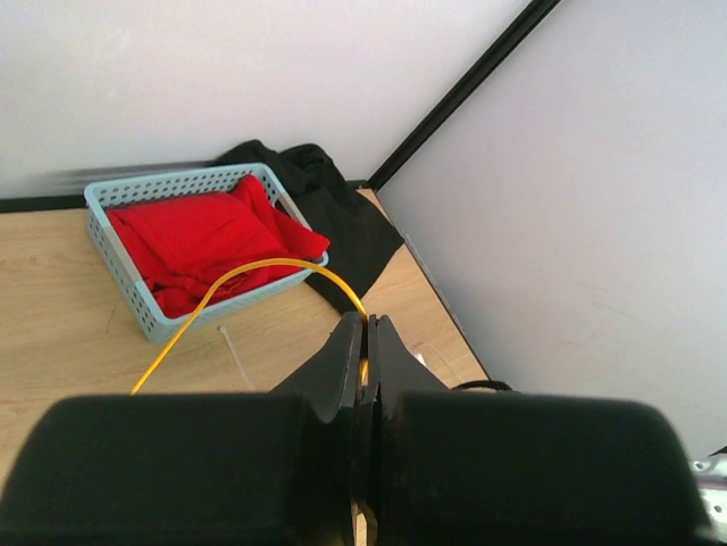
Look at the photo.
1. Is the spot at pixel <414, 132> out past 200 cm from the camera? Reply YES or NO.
NO
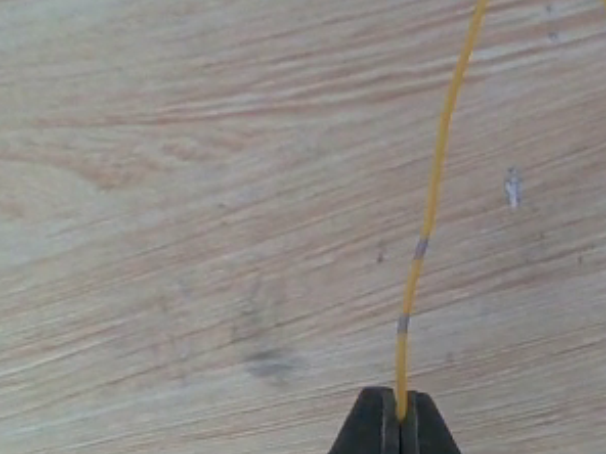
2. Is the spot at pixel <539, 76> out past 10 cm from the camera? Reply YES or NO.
YES
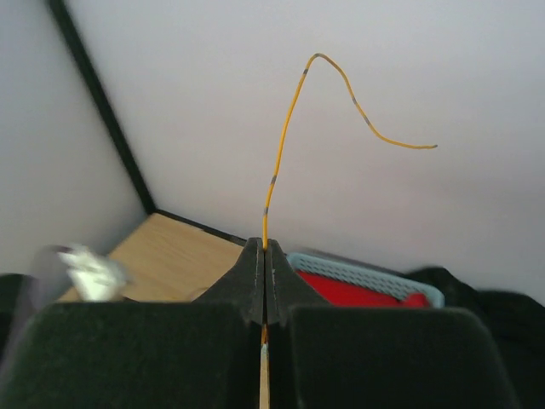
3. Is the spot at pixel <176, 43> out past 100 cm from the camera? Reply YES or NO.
NO
